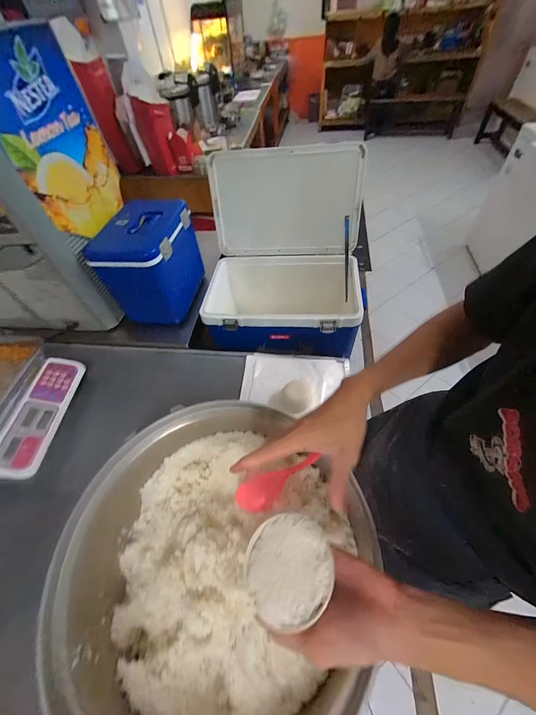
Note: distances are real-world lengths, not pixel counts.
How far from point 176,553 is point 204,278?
864 millimetres

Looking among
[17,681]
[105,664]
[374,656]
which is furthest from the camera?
[17,681]

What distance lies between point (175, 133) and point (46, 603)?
6.857 ft

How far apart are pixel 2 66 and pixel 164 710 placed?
3.761 ft

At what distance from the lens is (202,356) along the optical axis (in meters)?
0.881

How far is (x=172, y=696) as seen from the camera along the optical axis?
0.385 meters

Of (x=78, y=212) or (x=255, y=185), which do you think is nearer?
(x=78, y=212)

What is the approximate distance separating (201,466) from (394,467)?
1.235 feet

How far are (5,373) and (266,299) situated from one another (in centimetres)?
82.4

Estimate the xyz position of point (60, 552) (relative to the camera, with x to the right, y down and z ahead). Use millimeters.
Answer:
(-315, 296, 422)

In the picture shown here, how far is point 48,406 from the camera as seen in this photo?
73.6 cm

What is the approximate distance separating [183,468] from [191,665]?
289 mm

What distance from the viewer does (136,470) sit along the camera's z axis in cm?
53.3

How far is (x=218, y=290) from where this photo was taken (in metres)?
1.056

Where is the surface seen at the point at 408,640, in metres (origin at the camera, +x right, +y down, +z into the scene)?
(0.122, 0.245, 0.241)

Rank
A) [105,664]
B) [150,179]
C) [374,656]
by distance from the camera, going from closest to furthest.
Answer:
[374,656]
[105,664]
[150,179]

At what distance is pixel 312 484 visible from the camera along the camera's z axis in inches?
19.97

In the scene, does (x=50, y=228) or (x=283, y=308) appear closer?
(x=50, y=228)

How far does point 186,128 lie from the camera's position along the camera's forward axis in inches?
67.04

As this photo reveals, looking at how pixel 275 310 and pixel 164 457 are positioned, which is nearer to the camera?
pixel 164 457

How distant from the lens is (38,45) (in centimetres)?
61.7

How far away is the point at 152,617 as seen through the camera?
0.462 metres

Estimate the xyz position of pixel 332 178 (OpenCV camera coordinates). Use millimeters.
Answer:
(219, -612, 948)
